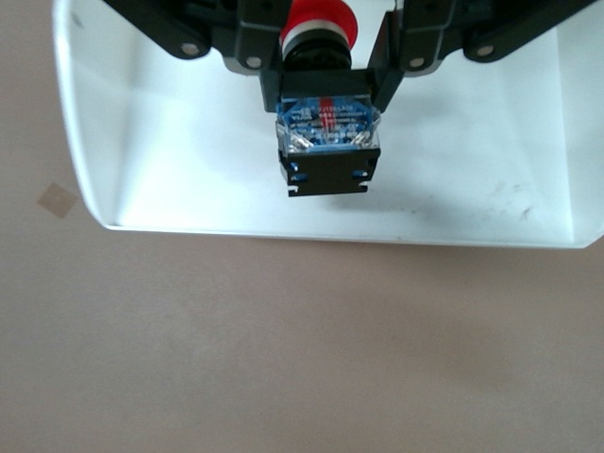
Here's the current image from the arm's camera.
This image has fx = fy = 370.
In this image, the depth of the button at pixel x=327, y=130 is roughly 13.3 centimetres.
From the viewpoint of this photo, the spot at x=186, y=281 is 32.7 centimetres away.
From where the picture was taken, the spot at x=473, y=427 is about 31.4 centimetres away.
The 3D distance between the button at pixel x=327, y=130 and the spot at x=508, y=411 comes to 32.1 centimetres.
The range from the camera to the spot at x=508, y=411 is 31.7 centimetres.
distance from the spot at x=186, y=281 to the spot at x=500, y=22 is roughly 29.7 centimetres
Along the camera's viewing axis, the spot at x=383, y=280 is 33.4 centimetres out.
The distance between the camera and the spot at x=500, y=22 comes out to 9.8 centimetres.
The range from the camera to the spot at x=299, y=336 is 32.2 centimetres.
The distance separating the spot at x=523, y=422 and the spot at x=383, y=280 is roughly 17.1 centimetres.
